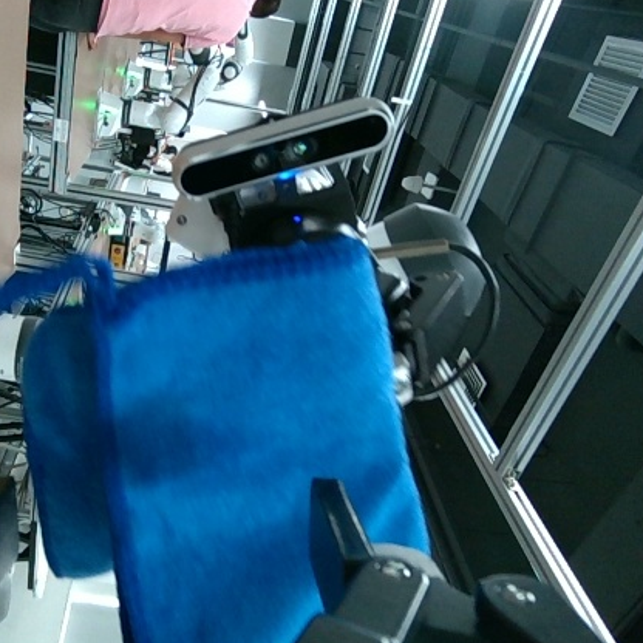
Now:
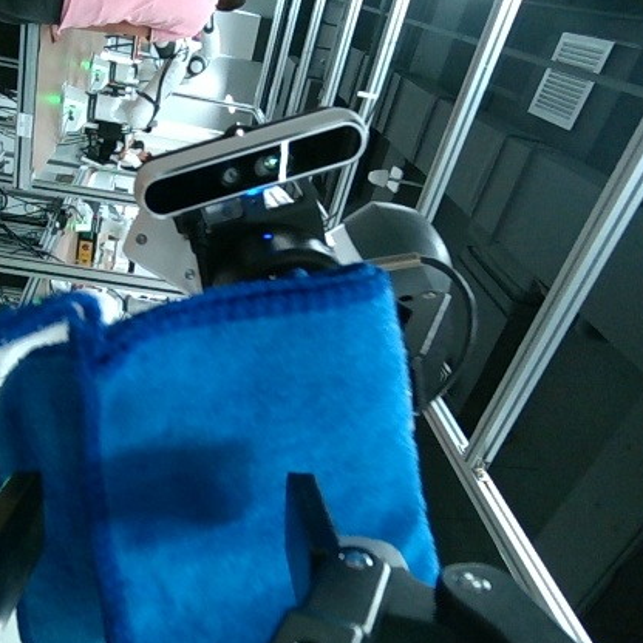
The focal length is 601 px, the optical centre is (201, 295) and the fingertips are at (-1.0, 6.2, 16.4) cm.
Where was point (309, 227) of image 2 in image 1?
[340, 212]
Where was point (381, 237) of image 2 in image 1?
[412, 230]
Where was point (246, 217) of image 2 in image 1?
[279, 201]
